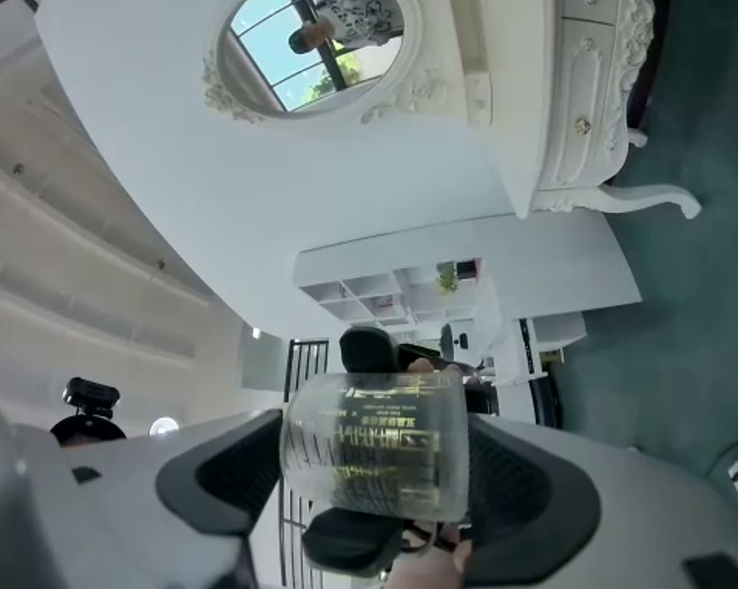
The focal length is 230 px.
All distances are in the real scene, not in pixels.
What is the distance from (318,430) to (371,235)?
4.286 ft

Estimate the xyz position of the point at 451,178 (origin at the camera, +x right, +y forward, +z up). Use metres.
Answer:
(0.366, 0.940, 0.515)

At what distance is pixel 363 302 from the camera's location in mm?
1712

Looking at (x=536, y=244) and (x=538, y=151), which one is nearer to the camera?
(x=538, y=151)

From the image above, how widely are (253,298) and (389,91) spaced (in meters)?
2.134

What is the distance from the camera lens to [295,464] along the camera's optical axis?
8.9cm

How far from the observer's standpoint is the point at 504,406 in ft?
6.606

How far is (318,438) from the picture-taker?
9.0cm

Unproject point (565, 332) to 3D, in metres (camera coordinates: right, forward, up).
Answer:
(1.349, 1.320, -0.258)

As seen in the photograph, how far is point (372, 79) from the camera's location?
0.590 metres

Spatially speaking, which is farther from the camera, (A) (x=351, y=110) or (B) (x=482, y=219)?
(B) (x=482, y=219)

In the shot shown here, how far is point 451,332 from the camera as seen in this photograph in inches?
91.74

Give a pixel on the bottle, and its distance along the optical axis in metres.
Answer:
[377, 447], 0.084 metres

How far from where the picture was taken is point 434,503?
0.074 meters

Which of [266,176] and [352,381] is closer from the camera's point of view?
[352,381]

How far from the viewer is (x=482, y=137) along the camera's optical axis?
0.731m

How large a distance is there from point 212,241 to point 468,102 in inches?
61.98

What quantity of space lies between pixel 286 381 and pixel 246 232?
306.2cm
